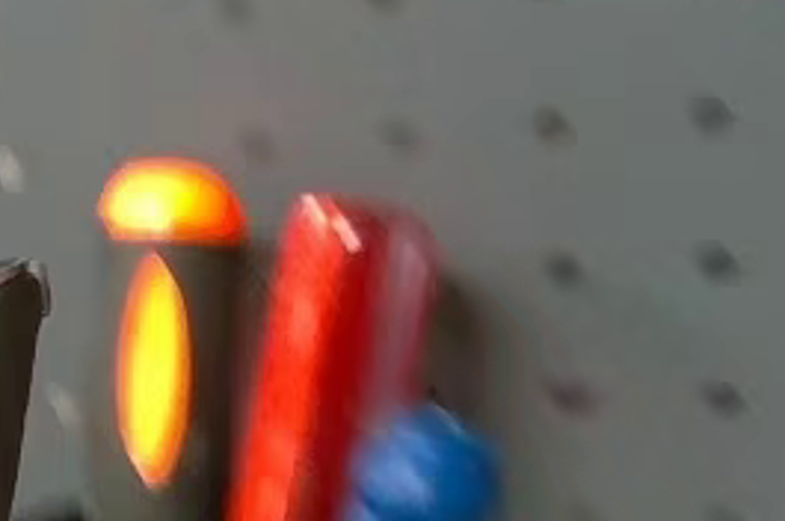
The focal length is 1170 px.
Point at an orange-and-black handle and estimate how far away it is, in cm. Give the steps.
Position in the image: (158, 398)
Endpoints: (86, 451), (228, 460)
Span in pixels = sqrt((228 - 86)^2 + (460 - 451)^2) = 142 px
Actual span ≈ 2.4 cm
Depth = focal length * actual span / span in pixels = 1170 * 2.4 / 142 = 19.8 cm
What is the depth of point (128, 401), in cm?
19.1
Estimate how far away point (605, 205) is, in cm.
18.8
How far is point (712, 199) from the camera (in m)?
0.184
